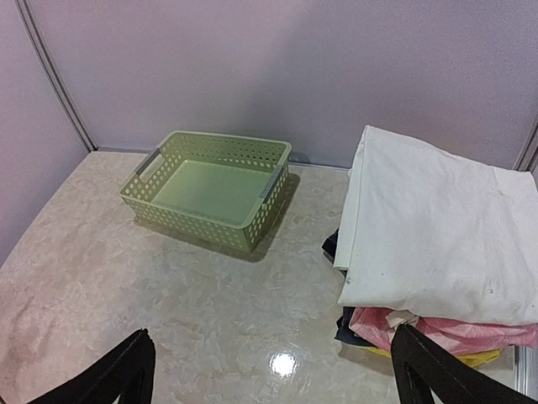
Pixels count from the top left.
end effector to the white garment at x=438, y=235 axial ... 16.0 cm
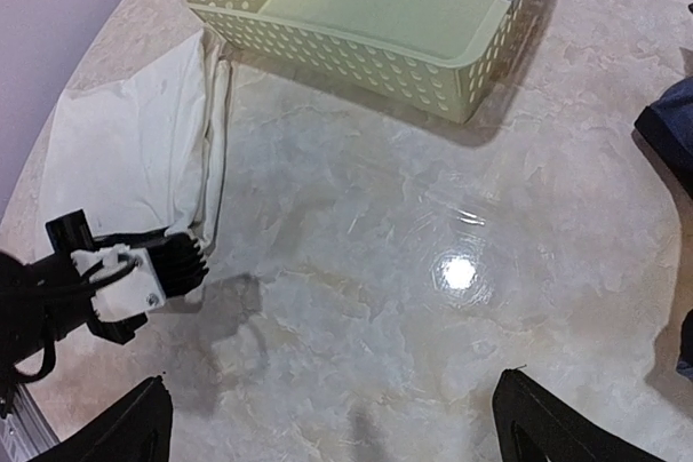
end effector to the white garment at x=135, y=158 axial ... 32.3 cm
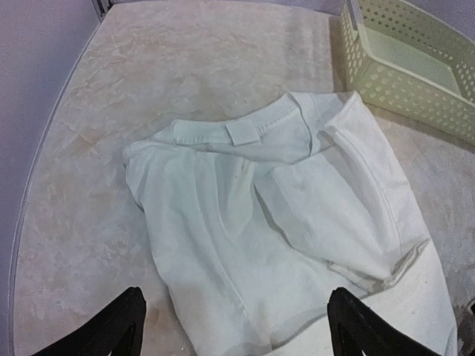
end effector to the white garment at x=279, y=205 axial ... 13.5 cm
